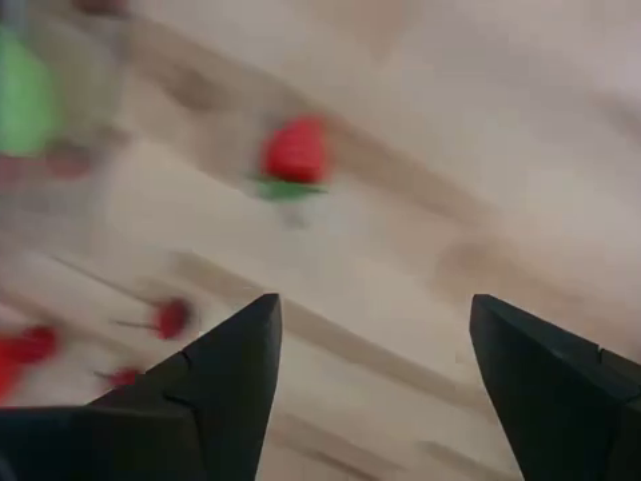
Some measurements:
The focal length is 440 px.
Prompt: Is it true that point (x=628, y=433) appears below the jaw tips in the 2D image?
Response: yes

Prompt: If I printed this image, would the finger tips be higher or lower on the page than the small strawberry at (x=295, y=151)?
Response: lower

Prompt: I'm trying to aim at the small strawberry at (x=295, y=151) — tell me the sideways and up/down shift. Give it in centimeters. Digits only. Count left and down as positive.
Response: 3, -2

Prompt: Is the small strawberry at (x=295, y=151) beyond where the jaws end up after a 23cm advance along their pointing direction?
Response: no

